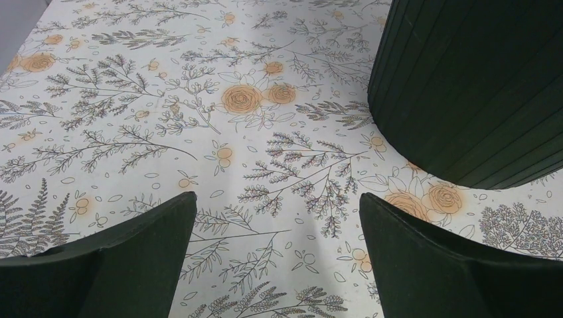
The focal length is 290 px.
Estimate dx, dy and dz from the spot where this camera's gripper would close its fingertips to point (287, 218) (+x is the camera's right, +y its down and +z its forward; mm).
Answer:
(5, 25, 70)

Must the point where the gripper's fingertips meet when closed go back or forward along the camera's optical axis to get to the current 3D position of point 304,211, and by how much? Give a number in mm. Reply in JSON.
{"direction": "forward", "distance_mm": 74}

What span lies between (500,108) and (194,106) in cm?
24.0

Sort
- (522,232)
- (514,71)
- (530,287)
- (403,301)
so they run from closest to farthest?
(530,287) < (403,301) < (514,71) < (522,232)

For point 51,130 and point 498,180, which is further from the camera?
point 51,130

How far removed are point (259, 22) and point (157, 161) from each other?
0.709 ft

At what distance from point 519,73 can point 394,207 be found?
106 mm

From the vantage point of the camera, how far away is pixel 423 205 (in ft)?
0.755

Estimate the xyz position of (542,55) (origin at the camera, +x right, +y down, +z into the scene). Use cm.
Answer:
(12.6, -5.2, 13.7)

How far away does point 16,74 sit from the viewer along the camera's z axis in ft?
0.939

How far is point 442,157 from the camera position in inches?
8.85

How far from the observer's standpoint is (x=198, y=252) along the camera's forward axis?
203 mm

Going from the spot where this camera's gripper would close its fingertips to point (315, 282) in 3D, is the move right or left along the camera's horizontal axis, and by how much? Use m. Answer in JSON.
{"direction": "right", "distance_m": 0.025}

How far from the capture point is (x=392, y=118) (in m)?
0.242

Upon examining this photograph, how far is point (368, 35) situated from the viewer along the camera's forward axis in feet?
1.131

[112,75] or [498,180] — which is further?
[112,75]

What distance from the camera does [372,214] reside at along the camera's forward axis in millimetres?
131

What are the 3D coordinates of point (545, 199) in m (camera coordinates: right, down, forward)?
(0.221, 0.032, 0.238)

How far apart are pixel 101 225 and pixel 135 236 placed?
152 millimetres

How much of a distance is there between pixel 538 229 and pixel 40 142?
0.420 m

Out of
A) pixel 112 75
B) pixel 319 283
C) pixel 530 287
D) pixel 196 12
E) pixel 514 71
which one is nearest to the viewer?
pixel 530 287

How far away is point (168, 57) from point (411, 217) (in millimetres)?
297

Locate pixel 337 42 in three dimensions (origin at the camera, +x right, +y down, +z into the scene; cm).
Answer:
(6.5, -14.2, 33.5)

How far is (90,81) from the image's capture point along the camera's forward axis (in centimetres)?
28.5

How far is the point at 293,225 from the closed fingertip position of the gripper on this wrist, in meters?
0.074

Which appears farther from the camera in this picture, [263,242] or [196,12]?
[196,12]

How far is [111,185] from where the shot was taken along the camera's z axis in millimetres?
227
